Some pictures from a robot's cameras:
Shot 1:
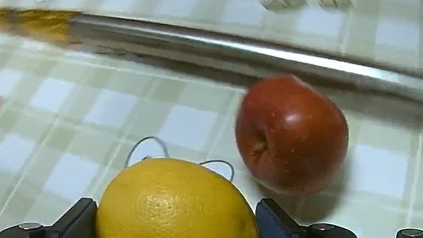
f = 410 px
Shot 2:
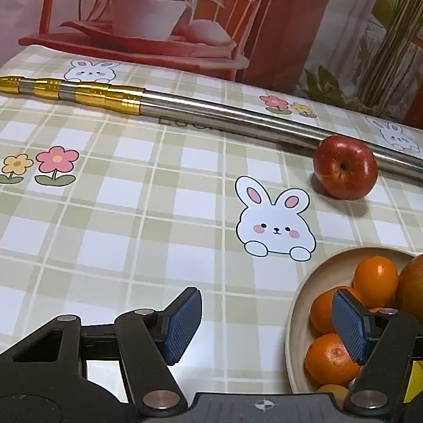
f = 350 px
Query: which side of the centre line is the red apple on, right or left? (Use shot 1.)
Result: Right.
